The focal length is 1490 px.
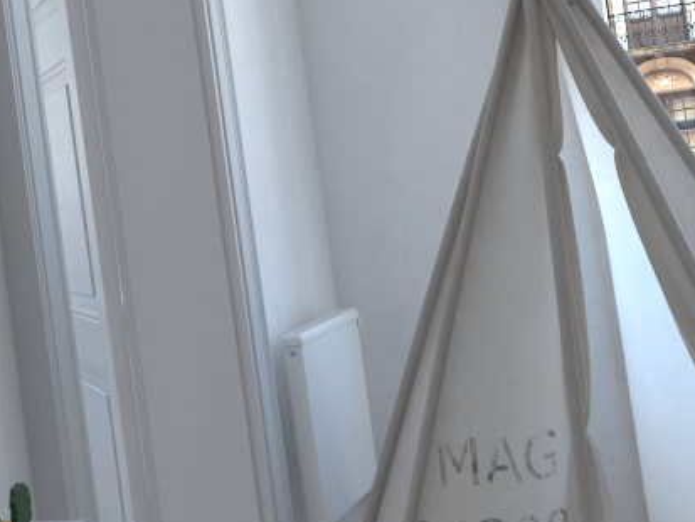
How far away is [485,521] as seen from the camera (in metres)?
2.63

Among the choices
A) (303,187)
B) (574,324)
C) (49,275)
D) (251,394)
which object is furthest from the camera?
(303,187)

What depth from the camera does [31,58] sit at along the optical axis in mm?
2079

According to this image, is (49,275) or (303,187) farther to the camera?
(303,187)

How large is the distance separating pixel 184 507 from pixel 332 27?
1.27m

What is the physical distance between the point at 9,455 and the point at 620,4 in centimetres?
209

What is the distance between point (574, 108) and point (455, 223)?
0.31 metres

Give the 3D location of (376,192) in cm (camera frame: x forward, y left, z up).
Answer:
(361, -7, 16)

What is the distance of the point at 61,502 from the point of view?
205 cm

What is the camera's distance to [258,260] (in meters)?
2.95

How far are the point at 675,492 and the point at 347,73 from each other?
119cm

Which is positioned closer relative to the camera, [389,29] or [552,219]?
[552,219]

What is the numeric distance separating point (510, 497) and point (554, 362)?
24cm

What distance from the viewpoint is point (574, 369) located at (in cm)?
252

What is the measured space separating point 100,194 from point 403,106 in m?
0.95

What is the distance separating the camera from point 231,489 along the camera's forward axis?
2.89 m

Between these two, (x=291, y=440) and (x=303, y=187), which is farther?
(x=303, y=187)

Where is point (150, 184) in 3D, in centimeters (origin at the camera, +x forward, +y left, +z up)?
(288, 38, 15)

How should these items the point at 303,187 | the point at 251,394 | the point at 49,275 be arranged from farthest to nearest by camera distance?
1. the point at 303,187
2. the point at 251,394
3. the point at 49,275

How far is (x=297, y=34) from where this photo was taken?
358 centimetres

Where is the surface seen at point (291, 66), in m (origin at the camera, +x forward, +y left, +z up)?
(3.51, 0.13, 0.46)

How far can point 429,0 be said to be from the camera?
11.6 feet

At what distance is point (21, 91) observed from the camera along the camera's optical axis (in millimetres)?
2037
